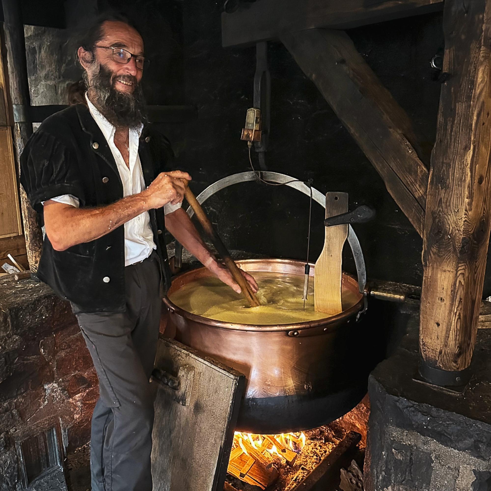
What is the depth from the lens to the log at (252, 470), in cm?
231.6
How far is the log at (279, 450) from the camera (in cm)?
250.0
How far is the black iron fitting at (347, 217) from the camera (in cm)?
193.2
